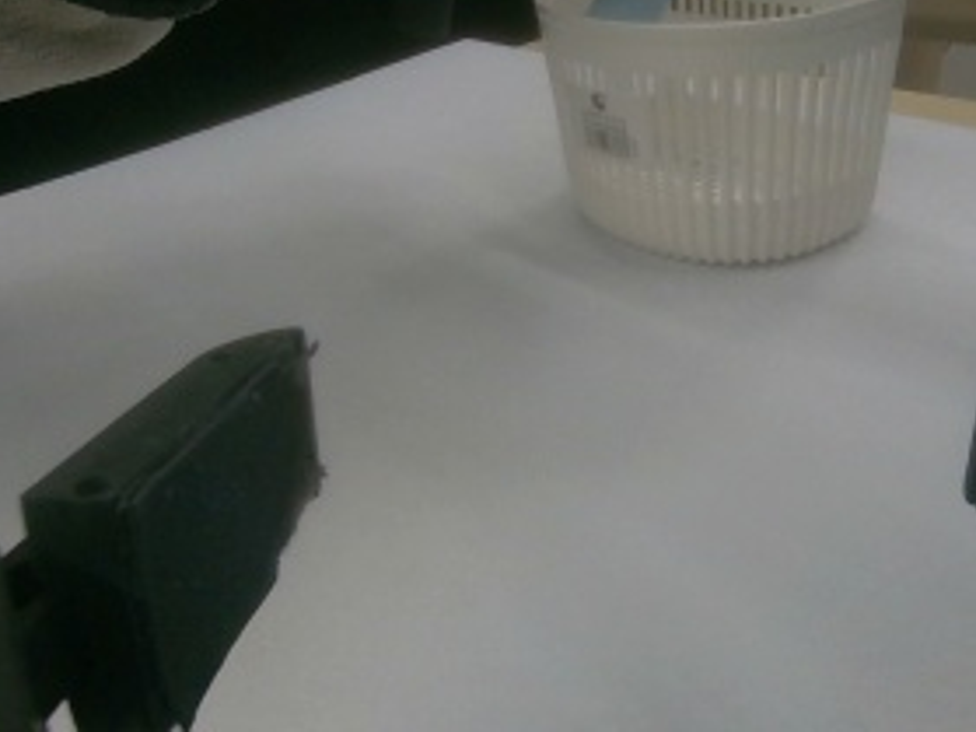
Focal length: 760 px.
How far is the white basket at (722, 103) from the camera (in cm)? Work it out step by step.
Actual span ≈ 14.0 cm
Opposite edges: (566, 149), (898, 52)
Span in pixels = √((898 − 566)² + (149 − 52)²) = 346 px
Depth = focal length × actual span / span in pixels = 760 × 14.0 / 346 = 30.8 cm
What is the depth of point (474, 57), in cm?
61.2
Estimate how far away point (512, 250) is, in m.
0.353
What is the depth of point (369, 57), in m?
0.688
